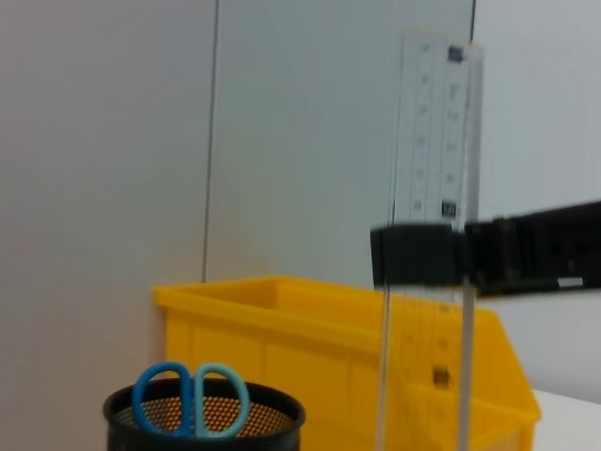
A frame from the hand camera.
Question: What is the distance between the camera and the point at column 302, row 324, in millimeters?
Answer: Roughly 424 millimeters.

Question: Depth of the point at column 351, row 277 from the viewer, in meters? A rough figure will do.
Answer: Somewhere near 0.70 meters.

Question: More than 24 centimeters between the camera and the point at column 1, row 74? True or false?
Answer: True.

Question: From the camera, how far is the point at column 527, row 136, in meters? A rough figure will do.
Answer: Roughly 0.82 meters.

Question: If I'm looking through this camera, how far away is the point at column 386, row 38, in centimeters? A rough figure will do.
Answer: I'd say 72 centimeters.

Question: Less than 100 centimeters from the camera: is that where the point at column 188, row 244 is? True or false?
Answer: True.

